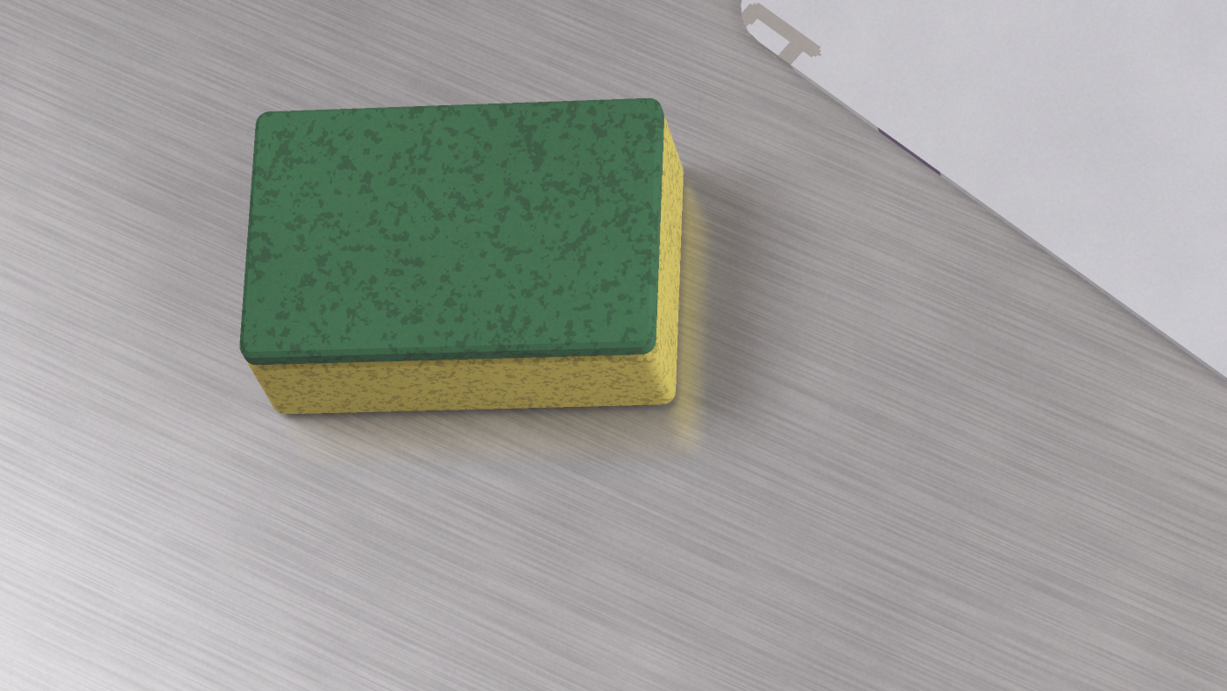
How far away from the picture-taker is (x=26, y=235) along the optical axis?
1.117 meters

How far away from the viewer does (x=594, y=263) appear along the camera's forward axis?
1.053 meters

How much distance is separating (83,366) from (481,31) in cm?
11.7

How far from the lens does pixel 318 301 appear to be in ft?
3.476

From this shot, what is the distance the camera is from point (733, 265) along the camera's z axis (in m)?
1.086

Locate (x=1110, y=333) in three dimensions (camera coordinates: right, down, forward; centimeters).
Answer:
(10.7, -0.3, 106.6)

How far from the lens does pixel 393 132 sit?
107.2cm

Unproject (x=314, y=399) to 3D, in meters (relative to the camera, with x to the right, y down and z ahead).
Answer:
(-0.065, 0.012, 1.078)

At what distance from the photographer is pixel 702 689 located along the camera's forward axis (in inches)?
41.29

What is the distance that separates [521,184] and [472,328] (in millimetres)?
34

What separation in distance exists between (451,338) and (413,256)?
2.2 cm

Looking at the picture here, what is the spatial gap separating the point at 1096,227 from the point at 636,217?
0.101 m

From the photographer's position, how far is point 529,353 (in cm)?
105.0

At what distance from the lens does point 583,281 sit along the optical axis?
105.1 centimetres
